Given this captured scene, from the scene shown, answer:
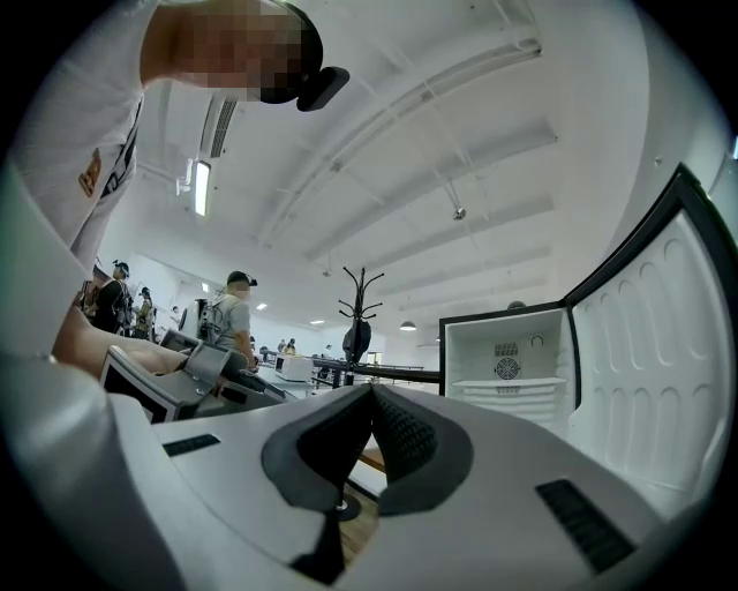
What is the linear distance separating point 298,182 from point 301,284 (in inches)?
133.55

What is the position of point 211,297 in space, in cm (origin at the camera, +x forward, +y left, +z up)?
(505.5, 572.5, 7.2)

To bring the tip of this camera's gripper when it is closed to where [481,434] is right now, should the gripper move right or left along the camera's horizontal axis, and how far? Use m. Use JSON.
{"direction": "right", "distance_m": 0.048}

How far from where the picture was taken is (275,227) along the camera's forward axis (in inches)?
161.12

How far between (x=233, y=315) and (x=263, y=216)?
3.498m

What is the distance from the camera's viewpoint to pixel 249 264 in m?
4.851

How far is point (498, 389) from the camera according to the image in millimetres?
589

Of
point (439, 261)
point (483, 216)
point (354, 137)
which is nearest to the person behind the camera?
point (354, 137)

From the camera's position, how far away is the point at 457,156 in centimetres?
227.5

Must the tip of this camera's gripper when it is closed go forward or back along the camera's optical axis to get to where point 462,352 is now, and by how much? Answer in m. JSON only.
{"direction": "forward", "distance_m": 0.673}

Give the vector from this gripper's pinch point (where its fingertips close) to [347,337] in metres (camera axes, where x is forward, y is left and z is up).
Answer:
(1.415, 0.186, -0.289)

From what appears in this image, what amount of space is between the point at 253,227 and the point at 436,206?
183.78 inches

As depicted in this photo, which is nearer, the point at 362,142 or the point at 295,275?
the point at 362,142

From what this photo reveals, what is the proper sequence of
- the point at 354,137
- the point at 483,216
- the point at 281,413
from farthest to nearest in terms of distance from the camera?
the point at 483,216
the point at 354,137
the point at 281,413

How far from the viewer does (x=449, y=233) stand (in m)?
3.783

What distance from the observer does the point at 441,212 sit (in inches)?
132.44

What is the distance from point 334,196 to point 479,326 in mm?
3712

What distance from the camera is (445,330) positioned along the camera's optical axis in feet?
2.341

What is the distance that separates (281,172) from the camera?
108.79 inches

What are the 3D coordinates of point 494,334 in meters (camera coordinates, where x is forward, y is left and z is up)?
(0.686, -0.567, -0.159)

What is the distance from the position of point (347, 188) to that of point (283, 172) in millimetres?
1336

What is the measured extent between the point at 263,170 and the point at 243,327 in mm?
3212

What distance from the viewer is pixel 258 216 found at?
3742 millimetres

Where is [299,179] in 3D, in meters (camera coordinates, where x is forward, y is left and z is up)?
(2.928, 1.393, 2.378)

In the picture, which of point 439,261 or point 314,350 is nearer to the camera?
point 439,261

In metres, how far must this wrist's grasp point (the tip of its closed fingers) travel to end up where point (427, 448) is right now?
0.060

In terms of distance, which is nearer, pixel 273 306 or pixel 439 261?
pixel 439 261
